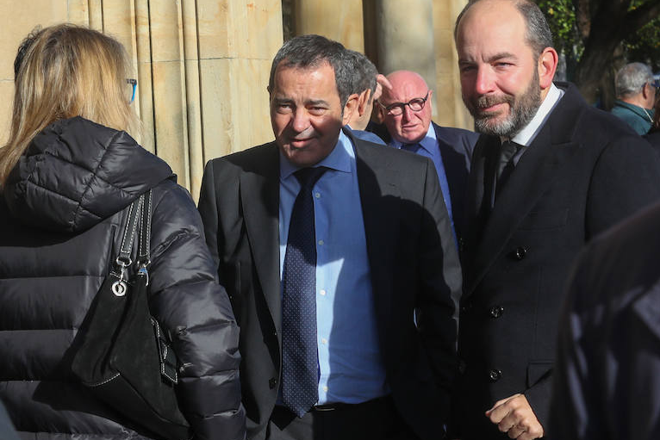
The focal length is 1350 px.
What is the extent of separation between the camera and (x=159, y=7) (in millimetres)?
5750

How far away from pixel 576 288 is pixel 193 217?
182 cm

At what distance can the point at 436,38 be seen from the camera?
11207 millimetres

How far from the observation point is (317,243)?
3890 millimetres

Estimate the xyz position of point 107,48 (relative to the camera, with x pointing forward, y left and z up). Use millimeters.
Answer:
(3414, 563, 433)

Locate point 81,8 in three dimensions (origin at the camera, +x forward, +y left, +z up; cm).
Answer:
(578, 106, 91)

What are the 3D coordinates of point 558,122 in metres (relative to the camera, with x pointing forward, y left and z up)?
(3.58, -0.60, 0.26)

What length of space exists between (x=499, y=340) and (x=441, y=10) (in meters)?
7.94

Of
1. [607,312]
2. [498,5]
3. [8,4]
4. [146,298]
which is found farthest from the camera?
[8,4]

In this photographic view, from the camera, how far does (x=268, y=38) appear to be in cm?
599

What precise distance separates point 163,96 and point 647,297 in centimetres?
451

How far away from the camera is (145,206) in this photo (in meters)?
3.18

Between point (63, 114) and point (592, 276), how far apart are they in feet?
6.77

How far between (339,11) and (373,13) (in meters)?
1.61

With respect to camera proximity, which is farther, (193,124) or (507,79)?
(193,124)

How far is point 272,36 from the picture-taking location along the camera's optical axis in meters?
6.04

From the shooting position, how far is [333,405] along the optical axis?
381 cm

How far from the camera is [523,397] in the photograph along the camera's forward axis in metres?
3.37

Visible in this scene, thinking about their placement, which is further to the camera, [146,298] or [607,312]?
[146,298]

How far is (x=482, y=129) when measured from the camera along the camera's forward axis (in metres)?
3.61

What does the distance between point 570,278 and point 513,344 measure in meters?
1.93

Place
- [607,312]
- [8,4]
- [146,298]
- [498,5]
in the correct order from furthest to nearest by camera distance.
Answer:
[8,4] > [498,5] > [146,298] > [607,312]

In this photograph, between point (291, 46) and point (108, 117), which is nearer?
point (108, 117)
